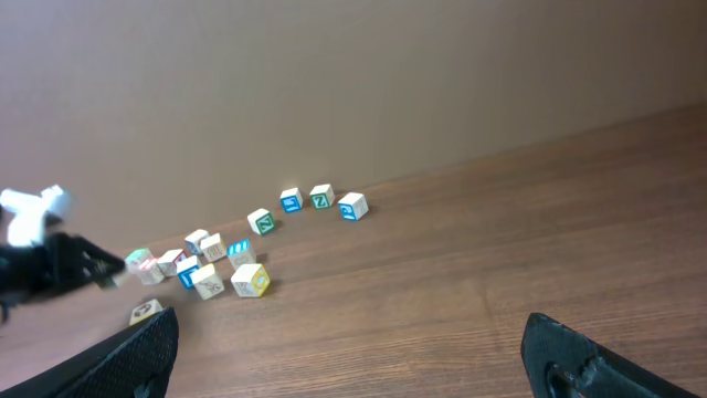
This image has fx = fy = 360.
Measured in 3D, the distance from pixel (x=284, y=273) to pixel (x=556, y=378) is 16.3in.
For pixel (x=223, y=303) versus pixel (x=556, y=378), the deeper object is pixel (x=223, y=303).
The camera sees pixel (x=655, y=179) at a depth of 16.3in.
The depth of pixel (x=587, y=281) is 12.4in.
